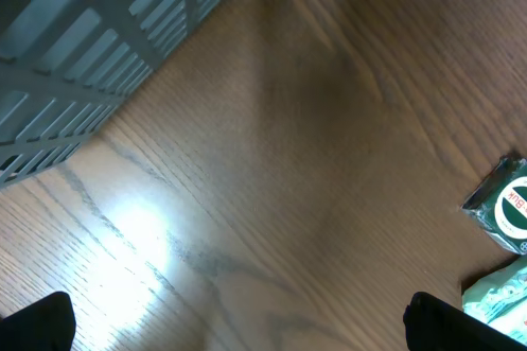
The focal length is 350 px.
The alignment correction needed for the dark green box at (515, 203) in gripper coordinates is 24.3cm right and 6.7cm down.
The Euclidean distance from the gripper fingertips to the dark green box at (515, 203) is 31.6cm.
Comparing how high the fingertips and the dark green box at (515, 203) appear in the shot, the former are lower.
